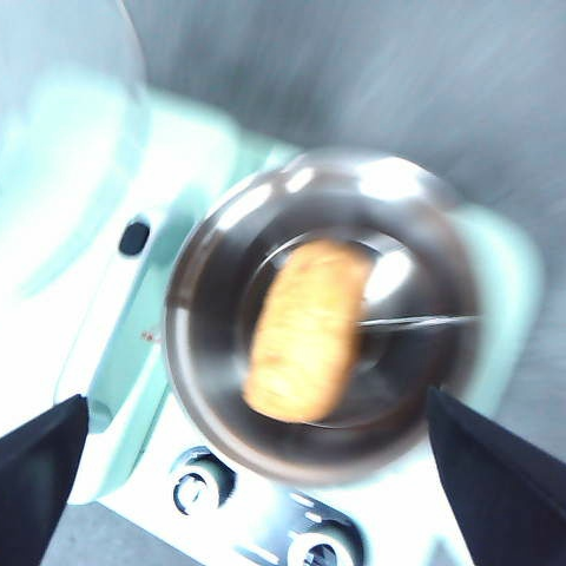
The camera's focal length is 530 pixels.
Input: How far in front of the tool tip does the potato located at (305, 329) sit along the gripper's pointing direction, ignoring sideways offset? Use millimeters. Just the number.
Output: 124
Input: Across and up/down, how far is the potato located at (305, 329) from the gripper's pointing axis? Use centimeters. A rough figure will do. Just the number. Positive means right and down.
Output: +2, +4
